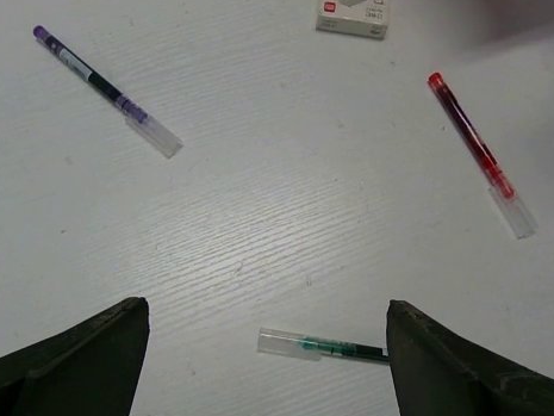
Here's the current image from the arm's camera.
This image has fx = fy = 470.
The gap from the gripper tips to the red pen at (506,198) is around 27.3 cm.
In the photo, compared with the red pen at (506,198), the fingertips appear lower.
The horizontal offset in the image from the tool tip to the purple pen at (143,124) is 9.7 cm to the left.
